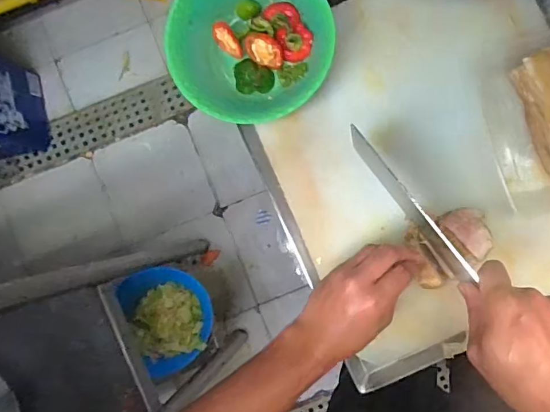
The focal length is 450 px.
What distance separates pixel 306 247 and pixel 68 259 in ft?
3.832

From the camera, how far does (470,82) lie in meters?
0.468

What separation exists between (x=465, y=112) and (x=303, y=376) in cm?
32.4

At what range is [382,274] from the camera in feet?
1.287

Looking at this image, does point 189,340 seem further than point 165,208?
No

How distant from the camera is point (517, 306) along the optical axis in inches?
11.99

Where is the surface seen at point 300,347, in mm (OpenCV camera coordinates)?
(24, 123, 398)

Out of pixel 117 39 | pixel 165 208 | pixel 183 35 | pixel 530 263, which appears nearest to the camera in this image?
pixel 530 263

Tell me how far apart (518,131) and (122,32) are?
4.750ft

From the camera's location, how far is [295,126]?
502 millimetres

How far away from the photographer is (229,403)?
36.5 centimetres

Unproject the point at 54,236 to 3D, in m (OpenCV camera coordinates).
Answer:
(-0.636, 0.088, 1.482)

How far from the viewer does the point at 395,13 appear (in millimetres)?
493

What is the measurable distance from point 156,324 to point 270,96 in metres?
0.692

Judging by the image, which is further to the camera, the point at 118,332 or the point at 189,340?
the point at 189,340

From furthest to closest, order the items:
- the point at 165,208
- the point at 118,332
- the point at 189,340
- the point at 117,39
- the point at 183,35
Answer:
the point at 117,39, the point at 165,208, the point at 189,340, the point at 118,332, the point at 183,35

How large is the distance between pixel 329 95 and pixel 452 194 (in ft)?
0.587

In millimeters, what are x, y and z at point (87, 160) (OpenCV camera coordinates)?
(-531, -136, 1427)

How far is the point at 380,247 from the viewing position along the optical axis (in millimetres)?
412

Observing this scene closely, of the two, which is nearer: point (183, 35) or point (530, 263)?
point (530, 263)

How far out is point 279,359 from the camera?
1.287 ft

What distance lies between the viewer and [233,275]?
51.79 inches

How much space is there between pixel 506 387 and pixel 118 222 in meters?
1.278
